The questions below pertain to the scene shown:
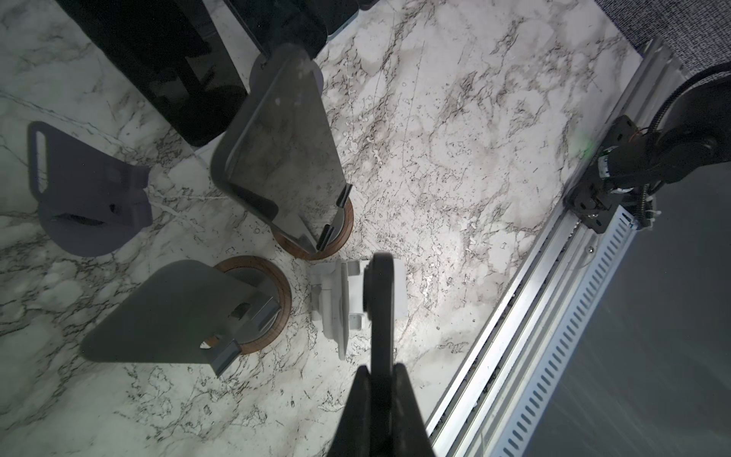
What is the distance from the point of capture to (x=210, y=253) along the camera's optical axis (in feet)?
0.880

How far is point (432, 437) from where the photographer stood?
11.85 inches

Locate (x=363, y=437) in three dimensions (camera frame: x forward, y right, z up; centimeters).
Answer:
(6.3, -0.3, -4.7)

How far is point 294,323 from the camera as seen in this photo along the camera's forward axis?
0.914 ft

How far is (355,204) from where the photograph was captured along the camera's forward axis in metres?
0.310

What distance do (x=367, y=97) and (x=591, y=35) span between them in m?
0.430

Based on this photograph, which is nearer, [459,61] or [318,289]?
[318,289]

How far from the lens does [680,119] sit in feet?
1.001

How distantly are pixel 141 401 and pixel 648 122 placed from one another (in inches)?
31.61

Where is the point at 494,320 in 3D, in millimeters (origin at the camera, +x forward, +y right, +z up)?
(335, 155, -104)

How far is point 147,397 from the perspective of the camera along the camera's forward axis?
24.2 centimetres

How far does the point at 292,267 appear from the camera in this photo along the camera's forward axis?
0.286 metres

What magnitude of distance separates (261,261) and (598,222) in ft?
1.555

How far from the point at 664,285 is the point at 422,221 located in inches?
16.66

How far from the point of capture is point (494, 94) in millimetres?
379

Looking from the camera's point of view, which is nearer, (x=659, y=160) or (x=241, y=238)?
(x=241, y=238)

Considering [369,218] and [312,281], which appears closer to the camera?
[312,281]
